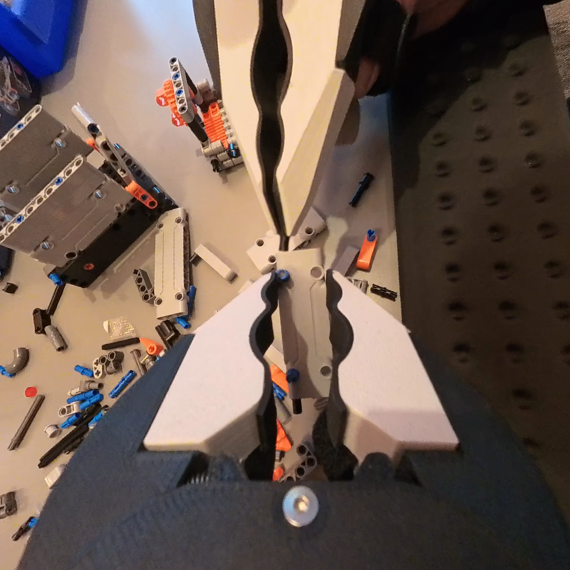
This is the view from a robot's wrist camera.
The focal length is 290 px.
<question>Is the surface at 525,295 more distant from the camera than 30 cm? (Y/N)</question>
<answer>N</answer>
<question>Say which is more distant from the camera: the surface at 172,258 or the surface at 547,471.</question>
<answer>the surface at 172,258</answer>
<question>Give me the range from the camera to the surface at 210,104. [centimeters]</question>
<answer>26.3 cm</answer>
